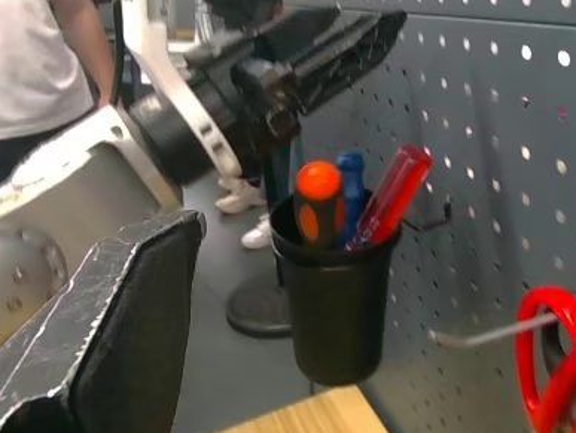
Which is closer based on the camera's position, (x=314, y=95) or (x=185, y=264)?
(x=185, y=264)

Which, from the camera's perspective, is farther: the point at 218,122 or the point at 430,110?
the point at 430,110

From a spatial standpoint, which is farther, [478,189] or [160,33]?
[478,189]

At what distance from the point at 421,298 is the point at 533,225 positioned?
0.17 m

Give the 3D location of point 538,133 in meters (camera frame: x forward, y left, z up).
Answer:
(0.263, -0.118, 0.039)

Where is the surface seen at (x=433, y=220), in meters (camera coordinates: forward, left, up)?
(0.388, -0.098, -0.003)

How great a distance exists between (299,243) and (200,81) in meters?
0.12

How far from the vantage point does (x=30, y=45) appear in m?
1.19

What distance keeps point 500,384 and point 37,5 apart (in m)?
1.18

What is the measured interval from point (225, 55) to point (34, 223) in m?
0.11

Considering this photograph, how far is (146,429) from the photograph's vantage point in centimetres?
7.8

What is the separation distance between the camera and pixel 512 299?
0.32m

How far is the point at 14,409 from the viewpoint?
0.203 feet

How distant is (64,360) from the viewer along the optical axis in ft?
0.22

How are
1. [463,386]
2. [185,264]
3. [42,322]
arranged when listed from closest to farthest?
[42,322], [185,264], [463,386]

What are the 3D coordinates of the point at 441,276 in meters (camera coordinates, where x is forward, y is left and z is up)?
(0.400, -0.106, -0.041)

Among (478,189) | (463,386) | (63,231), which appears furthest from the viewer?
(463,386)

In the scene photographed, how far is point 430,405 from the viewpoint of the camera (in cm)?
47.1

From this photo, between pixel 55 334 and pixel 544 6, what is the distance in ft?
0.79

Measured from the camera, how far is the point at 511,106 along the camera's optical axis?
27.7 cm

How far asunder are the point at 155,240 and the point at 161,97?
19.2 centimetres

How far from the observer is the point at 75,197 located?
0.25 m

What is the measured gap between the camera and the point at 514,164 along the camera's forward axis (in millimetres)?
289
